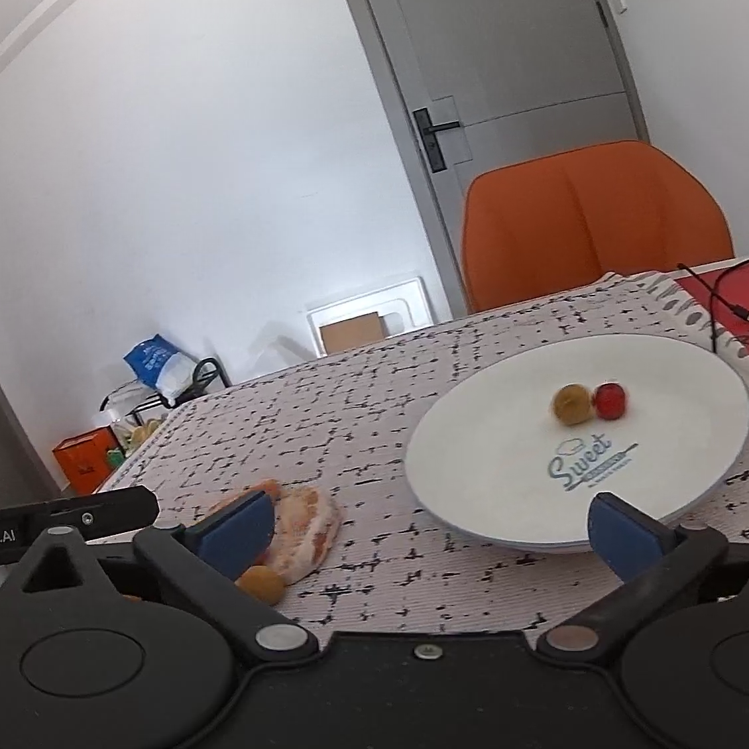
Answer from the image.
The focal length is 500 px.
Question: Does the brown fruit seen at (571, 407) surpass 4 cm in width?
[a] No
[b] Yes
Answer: a

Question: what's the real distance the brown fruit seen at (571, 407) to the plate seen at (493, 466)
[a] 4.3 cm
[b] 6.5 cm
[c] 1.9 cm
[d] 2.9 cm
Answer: b

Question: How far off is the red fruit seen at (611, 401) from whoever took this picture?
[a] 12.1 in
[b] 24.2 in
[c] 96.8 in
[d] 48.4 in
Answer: a

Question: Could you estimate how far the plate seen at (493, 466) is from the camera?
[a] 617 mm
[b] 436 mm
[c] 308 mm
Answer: c

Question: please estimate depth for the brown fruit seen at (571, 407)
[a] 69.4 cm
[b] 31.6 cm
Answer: b

